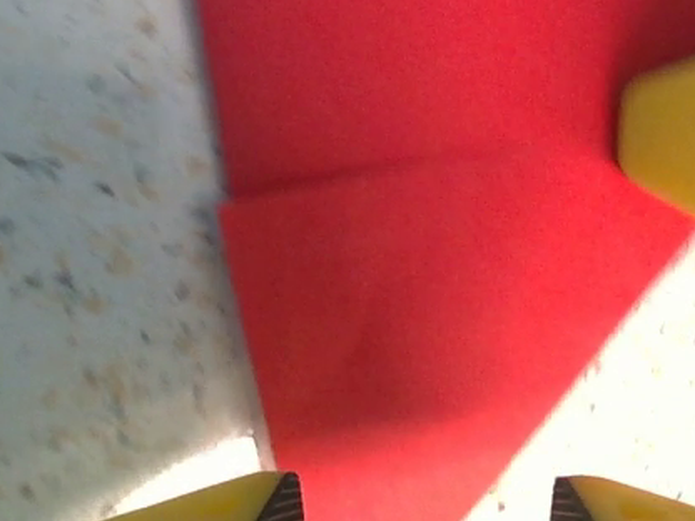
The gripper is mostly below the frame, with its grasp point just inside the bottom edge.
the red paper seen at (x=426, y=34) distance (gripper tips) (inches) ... 2.9
